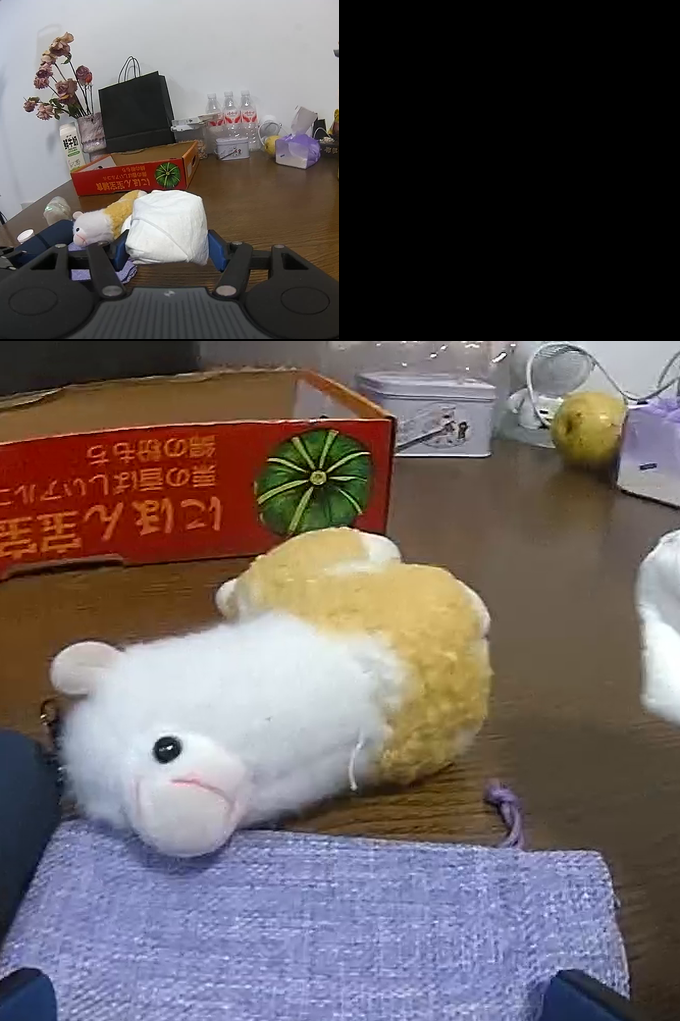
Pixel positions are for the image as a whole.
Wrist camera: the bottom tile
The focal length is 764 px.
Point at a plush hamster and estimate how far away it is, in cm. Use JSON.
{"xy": [274, 685], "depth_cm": 17.5}
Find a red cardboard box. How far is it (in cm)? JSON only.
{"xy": [70, 512], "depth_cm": 33.6}
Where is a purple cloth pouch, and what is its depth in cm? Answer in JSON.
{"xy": [305, 980], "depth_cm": 16.1}
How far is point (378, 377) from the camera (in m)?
0.555
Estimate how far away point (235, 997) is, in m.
0.156
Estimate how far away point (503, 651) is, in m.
0.298
